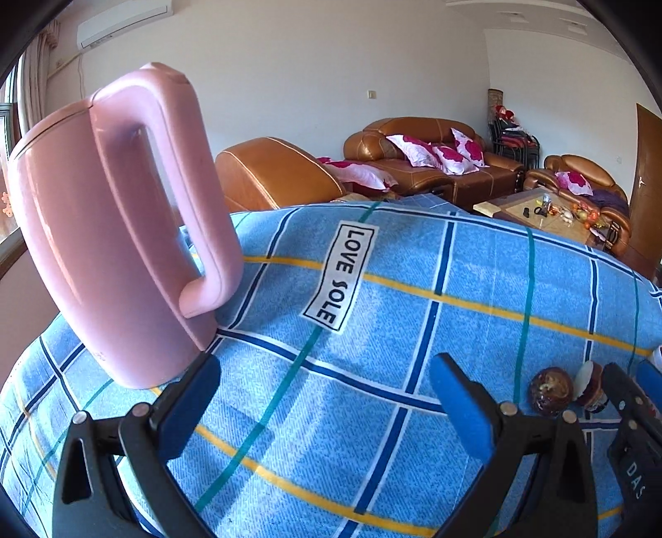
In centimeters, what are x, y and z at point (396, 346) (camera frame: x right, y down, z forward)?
(5.1, 4.4, 16.9)

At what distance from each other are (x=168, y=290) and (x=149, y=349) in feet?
0.165

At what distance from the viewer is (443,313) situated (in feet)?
0.561

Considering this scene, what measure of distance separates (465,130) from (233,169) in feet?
9.367

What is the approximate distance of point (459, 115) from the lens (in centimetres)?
246.6

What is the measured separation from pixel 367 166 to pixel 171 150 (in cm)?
128.7

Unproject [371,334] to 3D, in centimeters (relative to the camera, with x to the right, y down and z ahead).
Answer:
(3.4, 3.7, 17.7)

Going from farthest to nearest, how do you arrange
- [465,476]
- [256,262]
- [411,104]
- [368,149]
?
[411,104], [368,149], [256,262], [465,476]

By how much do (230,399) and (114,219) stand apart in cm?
14.0

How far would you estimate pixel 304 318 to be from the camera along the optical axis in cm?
19.2

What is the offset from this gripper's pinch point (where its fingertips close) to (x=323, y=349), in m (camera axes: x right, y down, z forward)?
(0.000, 0.013, 0.049)

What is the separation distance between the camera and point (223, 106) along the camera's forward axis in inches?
58.54

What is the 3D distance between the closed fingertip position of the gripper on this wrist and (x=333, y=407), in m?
0.043

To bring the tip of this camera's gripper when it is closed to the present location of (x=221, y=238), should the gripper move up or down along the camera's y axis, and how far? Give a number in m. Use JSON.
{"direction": "up", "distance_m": 0.060}

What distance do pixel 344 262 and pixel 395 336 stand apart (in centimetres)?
7.4

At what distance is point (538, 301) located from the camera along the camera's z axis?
0.483 feet

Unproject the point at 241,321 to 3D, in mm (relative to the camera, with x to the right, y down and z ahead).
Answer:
(-72, 34, 213)

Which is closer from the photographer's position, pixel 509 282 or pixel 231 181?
pixel 509 282

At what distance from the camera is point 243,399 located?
0.499 ft

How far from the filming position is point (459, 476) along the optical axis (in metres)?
0.095

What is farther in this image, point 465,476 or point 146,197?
point 146,197

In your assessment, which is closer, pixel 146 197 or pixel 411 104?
pixel 146 197

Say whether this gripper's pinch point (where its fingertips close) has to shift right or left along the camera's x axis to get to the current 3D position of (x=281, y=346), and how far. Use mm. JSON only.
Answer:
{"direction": "left", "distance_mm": 30}

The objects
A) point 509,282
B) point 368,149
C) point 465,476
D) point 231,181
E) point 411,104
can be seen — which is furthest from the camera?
point 411,104

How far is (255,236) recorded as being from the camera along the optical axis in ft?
0.855

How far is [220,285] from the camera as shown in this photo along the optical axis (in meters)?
0.144
